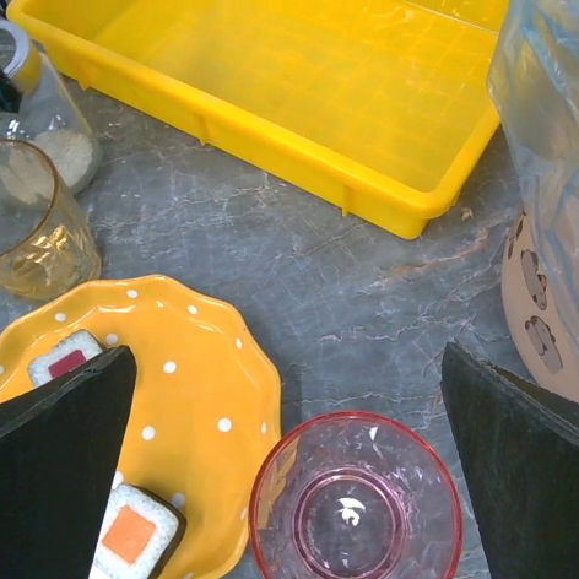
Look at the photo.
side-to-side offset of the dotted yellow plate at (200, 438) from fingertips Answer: 5.0 centimetres left
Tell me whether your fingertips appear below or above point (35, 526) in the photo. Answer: Above
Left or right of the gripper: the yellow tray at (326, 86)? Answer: Right
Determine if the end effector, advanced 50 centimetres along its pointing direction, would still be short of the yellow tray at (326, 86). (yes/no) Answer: No
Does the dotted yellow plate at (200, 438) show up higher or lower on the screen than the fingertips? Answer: Lower
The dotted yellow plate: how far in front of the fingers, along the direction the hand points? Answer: 4.8 centimetres
